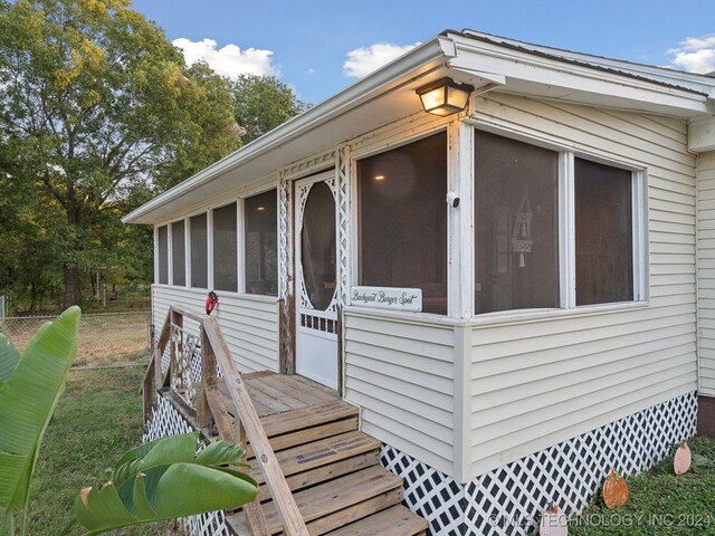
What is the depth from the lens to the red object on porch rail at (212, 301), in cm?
645.1
